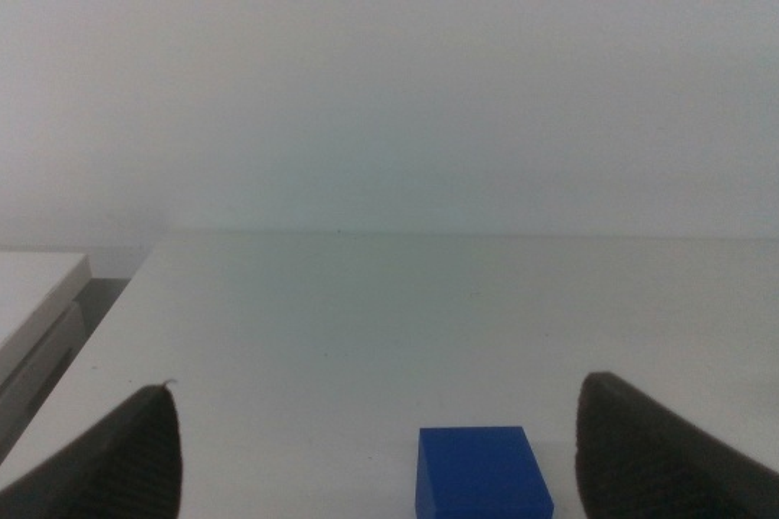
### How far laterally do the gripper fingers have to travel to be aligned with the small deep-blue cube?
51 millimeters right

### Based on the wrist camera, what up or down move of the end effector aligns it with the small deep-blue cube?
120 millimeters down

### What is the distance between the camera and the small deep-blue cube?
288 millimeters

